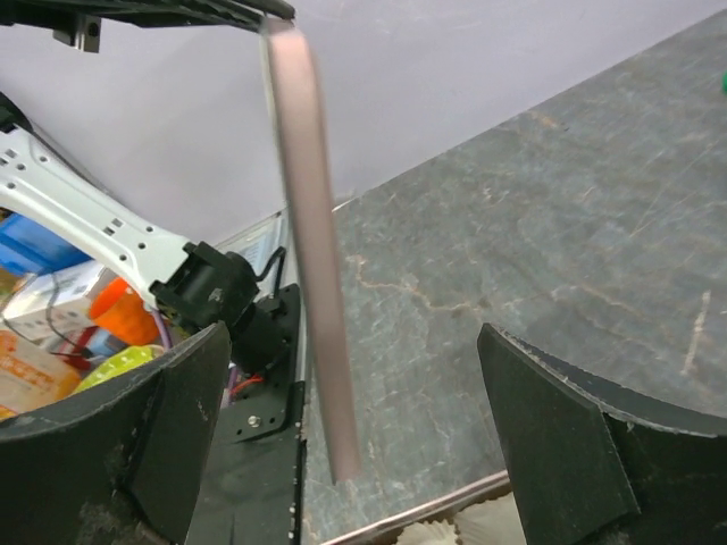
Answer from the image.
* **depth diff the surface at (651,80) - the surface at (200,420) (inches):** 14.1
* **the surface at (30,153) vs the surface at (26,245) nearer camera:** surface at (30,153)
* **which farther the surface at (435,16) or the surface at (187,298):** surface at (435,16)
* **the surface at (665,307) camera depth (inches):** 12.2
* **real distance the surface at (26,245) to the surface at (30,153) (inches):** 20.5
